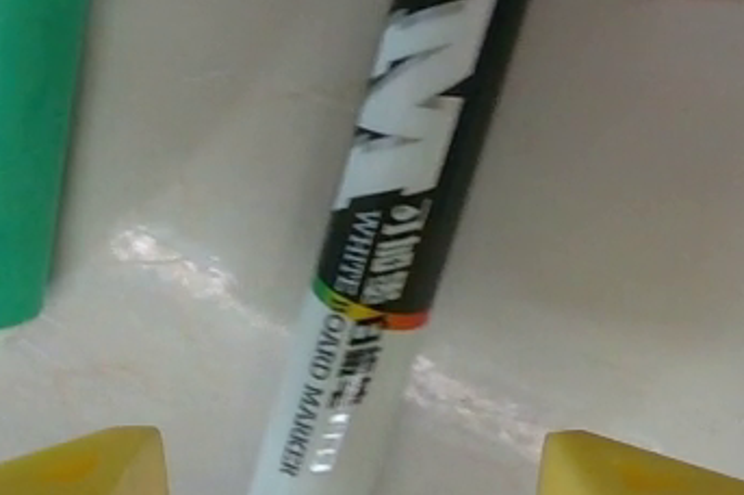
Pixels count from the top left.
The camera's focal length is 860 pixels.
1. What distance is the black-and-white whiteboard marker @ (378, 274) from the robot's fingertips? Round it.
2 centimeters
